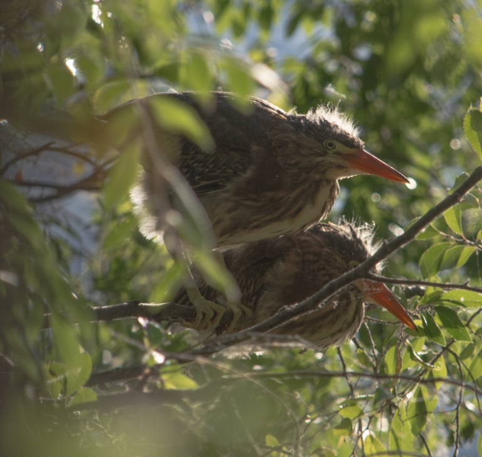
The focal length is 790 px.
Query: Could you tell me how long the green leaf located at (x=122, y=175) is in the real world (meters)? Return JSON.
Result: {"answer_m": 0.038}
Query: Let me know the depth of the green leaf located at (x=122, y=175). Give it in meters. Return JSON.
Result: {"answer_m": 0.405}
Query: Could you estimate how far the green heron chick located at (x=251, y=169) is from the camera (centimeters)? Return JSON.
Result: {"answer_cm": 67.0}
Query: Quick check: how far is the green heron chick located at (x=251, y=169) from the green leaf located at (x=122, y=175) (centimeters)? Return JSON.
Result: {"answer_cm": 27.5}
